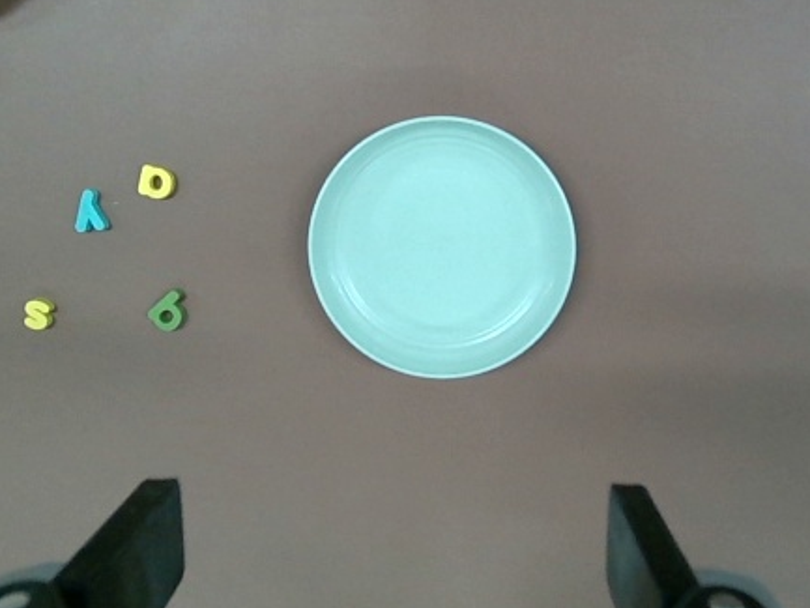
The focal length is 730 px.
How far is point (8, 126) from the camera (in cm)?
56.3
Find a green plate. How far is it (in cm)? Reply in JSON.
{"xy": [442, 246], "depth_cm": 55.9}
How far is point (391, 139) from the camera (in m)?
0.54
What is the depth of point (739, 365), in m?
0.57
